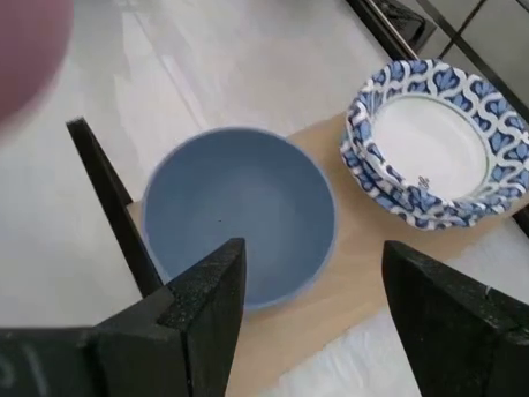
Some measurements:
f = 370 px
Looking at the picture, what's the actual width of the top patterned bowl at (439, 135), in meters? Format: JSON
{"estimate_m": 0.176}
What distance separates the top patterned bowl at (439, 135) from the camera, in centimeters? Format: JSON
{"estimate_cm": 40.4}
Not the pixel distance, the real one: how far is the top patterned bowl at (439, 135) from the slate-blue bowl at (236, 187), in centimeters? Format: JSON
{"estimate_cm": 23.3}
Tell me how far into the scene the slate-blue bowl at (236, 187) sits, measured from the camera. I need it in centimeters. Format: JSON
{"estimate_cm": 32.4}
